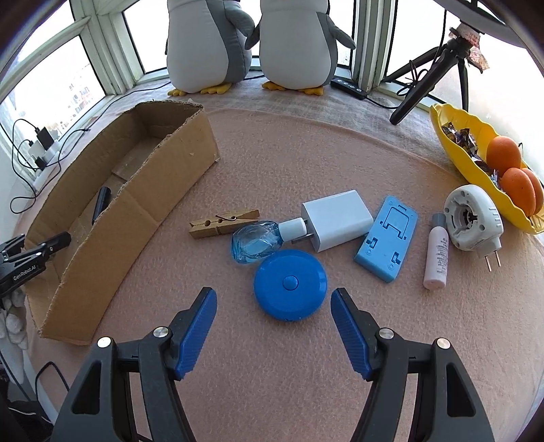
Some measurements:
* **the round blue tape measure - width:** 4.9 cm.
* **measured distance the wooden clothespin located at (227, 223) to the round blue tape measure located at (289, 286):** 6.9 cm.
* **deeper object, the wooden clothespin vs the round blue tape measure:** The wooden clothespin.
